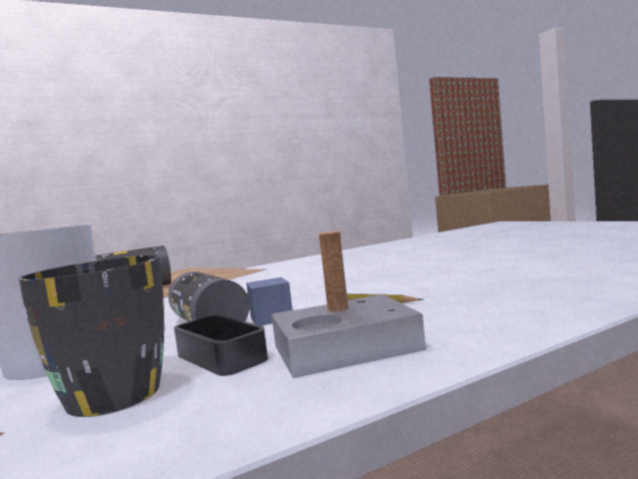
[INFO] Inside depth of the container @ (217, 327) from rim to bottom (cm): 2.1
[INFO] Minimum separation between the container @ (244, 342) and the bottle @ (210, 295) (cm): 0.8
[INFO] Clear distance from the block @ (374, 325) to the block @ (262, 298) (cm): 6.7
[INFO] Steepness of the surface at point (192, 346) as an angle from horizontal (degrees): 90
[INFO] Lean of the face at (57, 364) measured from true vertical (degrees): 10
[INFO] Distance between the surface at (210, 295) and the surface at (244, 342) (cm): 9.4
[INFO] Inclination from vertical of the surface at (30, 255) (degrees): 2
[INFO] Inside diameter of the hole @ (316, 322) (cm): 3.6
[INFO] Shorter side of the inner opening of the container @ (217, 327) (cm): 3.5
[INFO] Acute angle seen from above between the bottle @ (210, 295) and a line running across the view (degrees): 58
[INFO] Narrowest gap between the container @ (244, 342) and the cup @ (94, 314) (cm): 2.5
